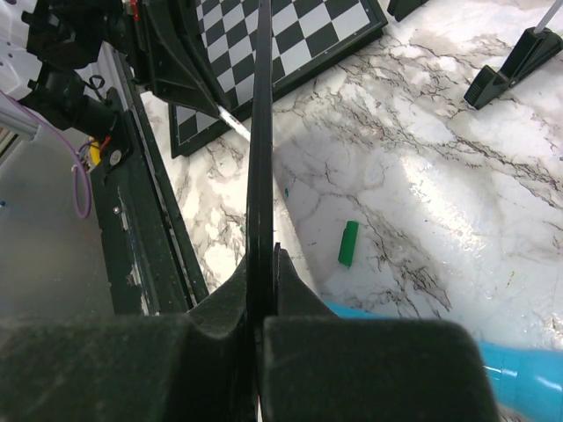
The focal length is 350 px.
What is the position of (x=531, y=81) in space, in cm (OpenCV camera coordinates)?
(20.6, -10.9, 28.3)

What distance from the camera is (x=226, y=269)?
0.40 m

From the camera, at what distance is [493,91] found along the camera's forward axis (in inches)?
11.11

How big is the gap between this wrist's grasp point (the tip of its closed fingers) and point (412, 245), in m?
0.19

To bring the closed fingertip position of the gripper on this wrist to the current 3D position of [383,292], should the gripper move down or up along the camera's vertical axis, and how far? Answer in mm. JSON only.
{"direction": "down", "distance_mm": 49}

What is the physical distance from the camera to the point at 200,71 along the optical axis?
0.36m

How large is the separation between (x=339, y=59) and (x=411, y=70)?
8.5cm

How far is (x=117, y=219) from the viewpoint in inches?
21.28

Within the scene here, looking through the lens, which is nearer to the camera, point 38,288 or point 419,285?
point 419,285

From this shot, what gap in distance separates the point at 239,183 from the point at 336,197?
0.436 feet

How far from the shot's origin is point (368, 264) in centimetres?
31.1

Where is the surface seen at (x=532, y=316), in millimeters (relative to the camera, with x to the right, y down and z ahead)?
(174, 72, 239)

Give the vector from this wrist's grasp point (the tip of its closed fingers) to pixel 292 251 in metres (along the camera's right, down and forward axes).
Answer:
(0.015, 0.020, 0.208)

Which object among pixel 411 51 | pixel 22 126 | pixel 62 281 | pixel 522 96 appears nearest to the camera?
pixel 522 96

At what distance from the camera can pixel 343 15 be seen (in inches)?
15.20

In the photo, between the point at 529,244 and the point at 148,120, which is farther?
the point at 148,120

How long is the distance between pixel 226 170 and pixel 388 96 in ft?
0.70

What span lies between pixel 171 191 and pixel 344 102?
0.27 meters

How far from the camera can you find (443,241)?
284 mm

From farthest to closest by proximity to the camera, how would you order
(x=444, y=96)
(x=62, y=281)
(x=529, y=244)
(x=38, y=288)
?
(x=38, y=288), (x=62, y=281), (x=444, y=96), (x=529, y=244)

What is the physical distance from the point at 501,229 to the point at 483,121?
0.314ft

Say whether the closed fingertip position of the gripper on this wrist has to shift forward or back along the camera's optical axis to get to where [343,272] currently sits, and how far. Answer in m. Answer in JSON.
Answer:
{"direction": "forward", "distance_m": 0.172}

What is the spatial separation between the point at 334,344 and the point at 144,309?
0.47 m

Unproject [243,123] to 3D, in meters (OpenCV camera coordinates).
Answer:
(-0.053, -0.116, 0.447)

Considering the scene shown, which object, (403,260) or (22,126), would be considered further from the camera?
(22,126)

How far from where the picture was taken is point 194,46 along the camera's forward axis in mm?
358

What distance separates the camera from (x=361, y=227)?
0.33 m
